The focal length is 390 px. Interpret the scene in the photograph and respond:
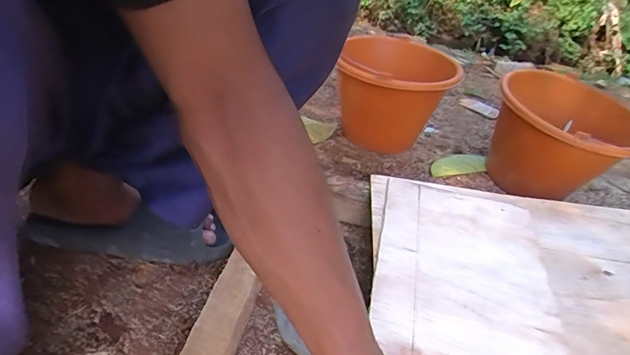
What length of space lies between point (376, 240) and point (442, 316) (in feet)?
0.398

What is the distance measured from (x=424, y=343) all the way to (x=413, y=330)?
0.054 ft

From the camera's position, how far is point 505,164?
796 mm

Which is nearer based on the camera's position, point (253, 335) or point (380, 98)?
point (253, 335)

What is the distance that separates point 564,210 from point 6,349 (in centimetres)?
67.5

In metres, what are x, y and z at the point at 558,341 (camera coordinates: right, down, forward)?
(0.252, 0.169, 0.405)

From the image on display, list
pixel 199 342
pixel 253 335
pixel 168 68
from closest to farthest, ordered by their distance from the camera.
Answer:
pixel 168 68, pixel 199 342, pixel 253 335

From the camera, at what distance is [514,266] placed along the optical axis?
477 millimetres

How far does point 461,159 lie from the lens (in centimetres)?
75.7

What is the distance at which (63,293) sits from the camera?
17.41 inches

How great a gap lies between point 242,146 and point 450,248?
34.5cm

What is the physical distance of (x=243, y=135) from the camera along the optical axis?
241 mm

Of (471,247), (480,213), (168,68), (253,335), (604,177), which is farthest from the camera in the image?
(604,177)

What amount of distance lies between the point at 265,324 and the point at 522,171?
23.29 inches

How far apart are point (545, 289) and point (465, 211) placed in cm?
13.8

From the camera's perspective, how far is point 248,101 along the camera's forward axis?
9.39 inches

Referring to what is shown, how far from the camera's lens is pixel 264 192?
0.249 m

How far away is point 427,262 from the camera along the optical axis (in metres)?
0.469

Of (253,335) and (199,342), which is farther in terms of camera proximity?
(253,335)

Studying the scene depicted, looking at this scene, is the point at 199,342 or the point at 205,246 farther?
the point at 205,246

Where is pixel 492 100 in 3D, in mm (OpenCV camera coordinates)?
(455, -198, 1001)

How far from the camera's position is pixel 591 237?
1.784 feet

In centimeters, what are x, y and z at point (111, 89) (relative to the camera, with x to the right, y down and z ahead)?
(-15.1, -6.5, 29.1)
